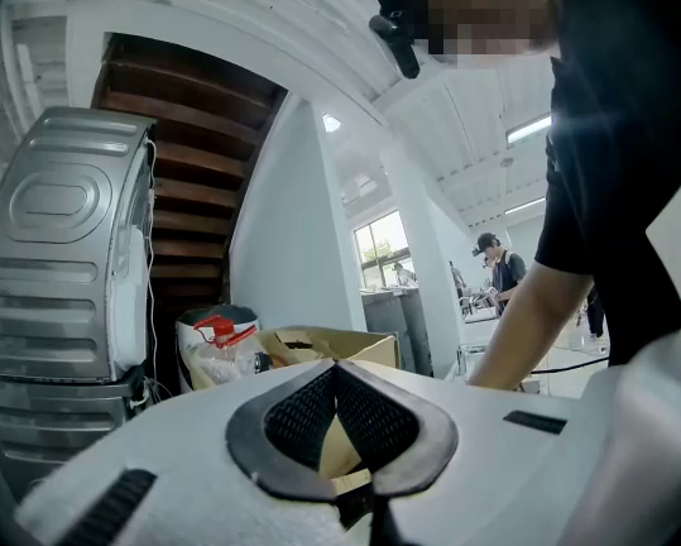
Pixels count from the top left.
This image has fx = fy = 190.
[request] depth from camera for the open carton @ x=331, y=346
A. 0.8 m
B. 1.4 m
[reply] A.
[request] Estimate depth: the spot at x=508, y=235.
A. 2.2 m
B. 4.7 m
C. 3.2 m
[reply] B.
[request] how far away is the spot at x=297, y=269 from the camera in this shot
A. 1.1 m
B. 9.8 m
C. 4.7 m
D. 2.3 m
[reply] A.
